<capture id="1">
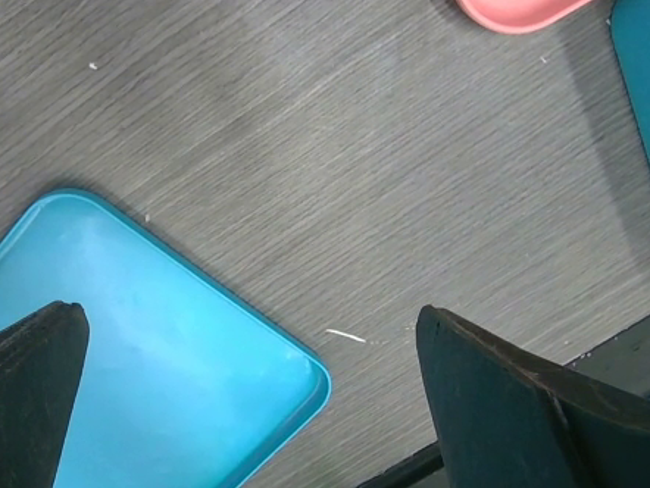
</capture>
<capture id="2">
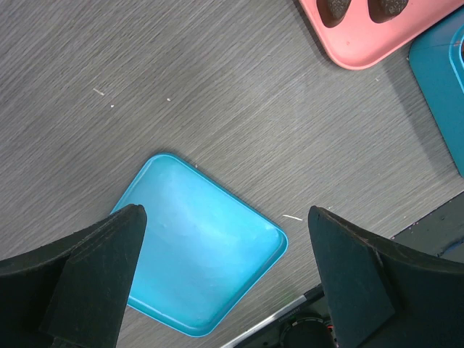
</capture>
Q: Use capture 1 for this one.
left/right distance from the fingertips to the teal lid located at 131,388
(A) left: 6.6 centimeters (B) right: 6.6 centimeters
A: A
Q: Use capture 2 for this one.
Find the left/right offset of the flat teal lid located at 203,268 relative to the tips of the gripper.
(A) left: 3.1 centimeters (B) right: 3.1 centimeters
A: A
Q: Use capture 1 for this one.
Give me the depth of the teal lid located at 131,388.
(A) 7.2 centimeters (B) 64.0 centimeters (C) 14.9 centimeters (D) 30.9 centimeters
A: D
